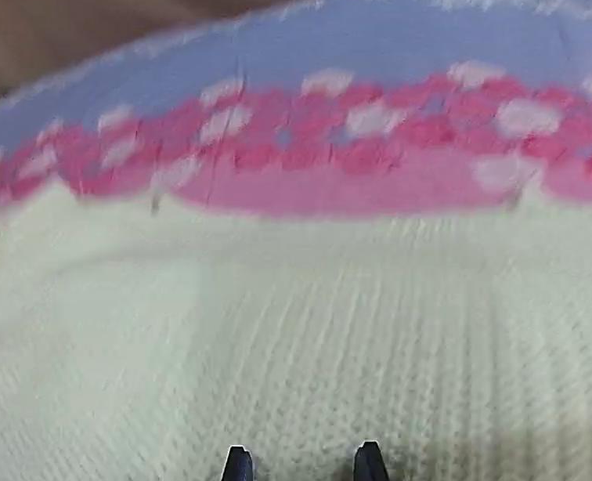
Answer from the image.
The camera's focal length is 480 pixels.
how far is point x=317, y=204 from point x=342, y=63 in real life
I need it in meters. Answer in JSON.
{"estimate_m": 0.165}
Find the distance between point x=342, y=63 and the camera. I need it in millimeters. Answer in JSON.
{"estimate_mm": 352}
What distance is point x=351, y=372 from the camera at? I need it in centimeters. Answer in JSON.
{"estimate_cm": 15.1}
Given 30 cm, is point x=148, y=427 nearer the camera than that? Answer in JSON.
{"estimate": true}
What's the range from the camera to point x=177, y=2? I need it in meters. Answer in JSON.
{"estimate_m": 0.602}
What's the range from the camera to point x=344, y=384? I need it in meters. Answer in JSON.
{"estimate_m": 0.149}
